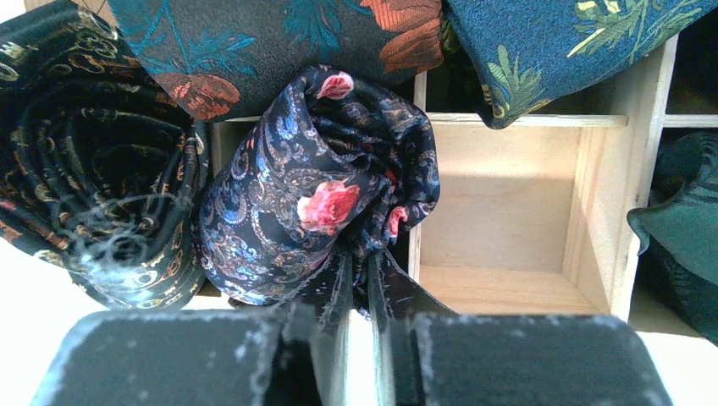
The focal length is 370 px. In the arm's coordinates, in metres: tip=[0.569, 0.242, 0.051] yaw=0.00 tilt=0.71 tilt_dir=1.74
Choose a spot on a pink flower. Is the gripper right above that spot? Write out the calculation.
Pink flower: at (323, 209)
Spot straight below the gripper: (360, 247)
Offset right in the image ≈ -0.002 m
Offset up in the image ≈ 0.025 m
Image right, in the arm's axes = (cos(yaw), sin(yaw)) = (cos(0.00), sin(0.00)) = (1.000, 0.000)
Image up, in the arm's axes = (-sin(yaw), cos(yaw)) = (0.000, 1.000)
Move = offset right × image right + offset up × image up = -0.002 × (1.000, 0.000) + 0.025 × (0.000, 1.000) = (-0.002, 0.025) m
Goal = tip + move = (0.569, 0.242) + (-0.002, 0.025) = (0.567, 0.267) m
Length of the move = √((-0.002)² + 0.025²) = 0.025 m
Lined up (within 0.02 m)? 0.025 ≥ 0.02, so no
